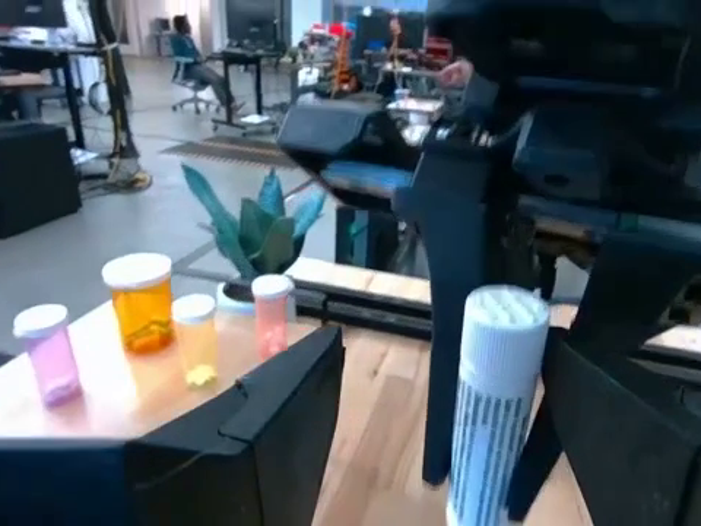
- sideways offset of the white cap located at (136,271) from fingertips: 21.4 centimeters to the left.
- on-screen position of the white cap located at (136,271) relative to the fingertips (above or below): Above.
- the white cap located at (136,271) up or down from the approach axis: Down.
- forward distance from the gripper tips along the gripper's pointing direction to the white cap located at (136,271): 23.2 centimeters.
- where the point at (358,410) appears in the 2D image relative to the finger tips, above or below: Below.
